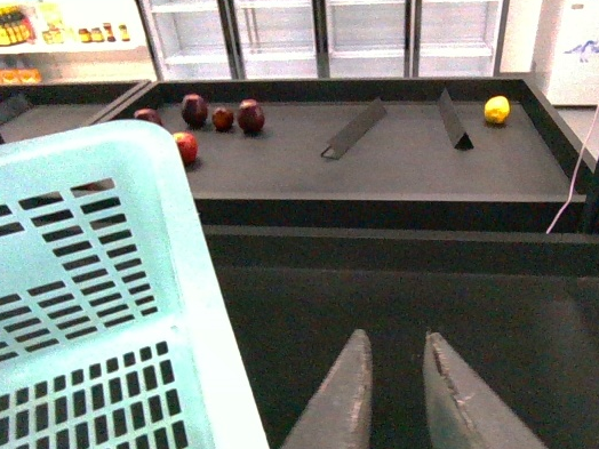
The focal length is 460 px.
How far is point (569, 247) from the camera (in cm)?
72.5
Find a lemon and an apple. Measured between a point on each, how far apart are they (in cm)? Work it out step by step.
Lemon: pixel (498, 106), depth ≈ 123.8 cm
Apple: pixel (186, 141), depth ≈ 109.3 cm
Gap in the image plane ≈ 80.7 cm
Depth gap = 123.8 - 109.3 = 14.5 cm
Distance = √(gap in the image plane² + depth gap²) = √(80.7² + 14.5²) = 82.0 cm
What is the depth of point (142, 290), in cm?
37.6
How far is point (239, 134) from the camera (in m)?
1.249
